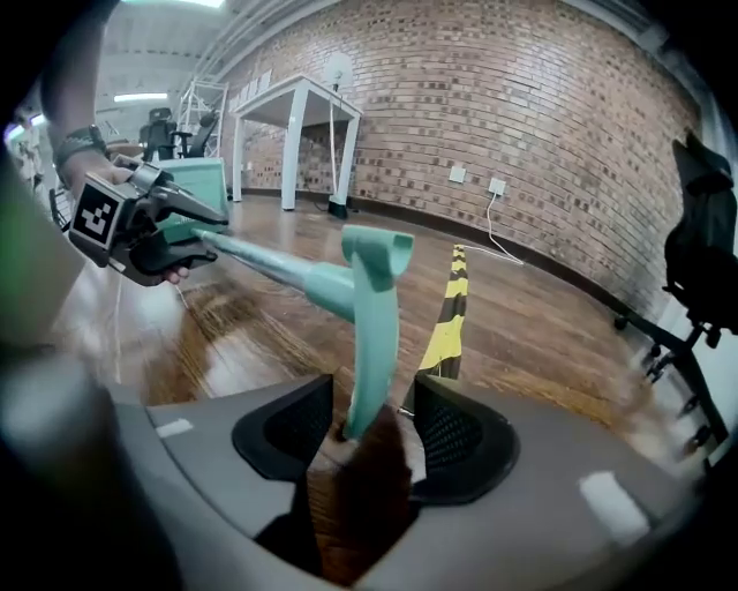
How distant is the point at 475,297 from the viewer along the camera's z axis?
1.015 feet

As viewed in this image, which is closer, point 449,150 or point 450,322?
point 450,322

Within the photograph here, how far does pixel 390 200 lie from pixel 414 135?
47.7 cm

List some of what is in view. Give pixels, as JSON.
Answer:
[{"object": "white table", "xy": [301, 110]}, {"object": "teal cap", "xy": [375, 313]}, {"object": "office chair", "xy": [698, 255]}]

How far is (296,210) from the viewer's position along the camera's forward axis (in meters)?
0.881

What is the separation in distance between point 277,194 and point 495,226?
2021 millimetres

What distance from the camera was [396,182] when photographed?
3.559 ft

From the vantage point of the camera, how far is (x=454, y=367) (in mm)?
159

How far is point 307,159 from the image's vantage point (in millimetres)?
1281

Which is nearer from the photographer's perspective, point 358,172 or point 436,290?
point 436,290

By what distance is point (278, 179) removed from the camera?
150.0 centimetres

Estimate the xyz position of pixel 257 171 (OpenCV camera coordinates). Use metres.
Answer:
(-1.369, -1.433, 1.583)

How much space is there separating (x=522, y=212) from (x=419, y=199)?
673 mm

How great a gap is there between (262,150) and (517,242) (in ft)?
8.503

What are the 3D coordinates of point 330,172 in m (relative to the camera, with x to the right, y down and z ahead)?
(-0.355, -0.996, 1.255)

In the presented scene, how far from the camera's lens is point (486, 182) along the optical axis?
0.841m

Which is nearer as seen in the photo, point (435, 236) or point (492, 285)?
point (492, 285)

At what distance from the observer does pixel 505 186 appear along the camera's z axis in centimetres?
79.3
